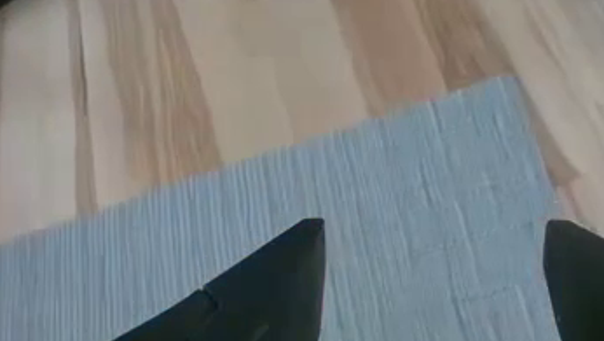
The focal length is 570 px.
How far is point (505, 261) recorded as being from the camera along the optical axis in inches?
9.63

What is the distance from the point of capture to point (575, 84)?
248mm

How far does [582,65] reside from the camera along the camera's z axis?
24.9cm

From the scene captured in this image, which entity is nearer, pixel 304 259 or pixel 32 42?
pixel 304 259

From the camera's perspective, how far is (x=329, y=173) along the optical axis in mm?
297

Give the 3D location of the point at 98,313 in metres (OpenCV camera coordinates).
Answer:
(-0.113, 0.080, 0.341)

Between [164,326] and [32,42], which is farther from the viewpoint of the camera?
[32,42]

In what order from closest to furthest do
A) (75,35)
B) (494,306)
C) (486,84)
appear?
1. (494,306)
2. (486,84)
3. (75,35)

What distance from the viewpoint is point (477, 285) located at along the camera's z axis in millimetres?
248

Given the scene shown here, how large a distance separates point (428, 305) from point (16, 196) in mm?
285

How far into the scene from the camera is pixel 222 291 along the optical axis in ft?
0.252

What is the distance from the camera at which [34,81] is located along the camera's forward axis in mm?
424

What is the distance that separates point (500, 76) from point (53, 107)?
0.980 ft

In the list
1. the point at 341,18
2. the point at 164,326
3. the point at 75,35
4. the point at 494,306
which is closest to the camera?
the point at 164,326

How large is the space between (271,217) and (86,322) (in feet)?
0.418

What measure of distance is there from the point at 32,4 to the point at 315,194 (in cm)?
29.1

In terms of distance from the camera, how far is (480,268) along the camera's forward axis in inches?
9.79

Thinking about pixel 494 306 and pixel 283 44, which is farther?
pixel 283 44

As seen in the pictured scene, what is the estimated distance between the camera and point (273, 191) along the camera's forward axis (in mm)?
309

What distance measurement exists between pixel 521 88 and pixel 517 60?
0.049 ft

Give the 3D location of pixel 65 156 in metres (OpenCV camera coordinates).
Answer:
(-0.150, -0.010, 0.388)

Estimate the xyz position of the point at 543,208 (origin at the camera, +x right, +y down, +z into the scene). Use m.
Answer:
(0.108, 0.017, 0.242)

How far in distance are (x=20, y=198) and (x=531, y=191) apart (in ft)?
1.057
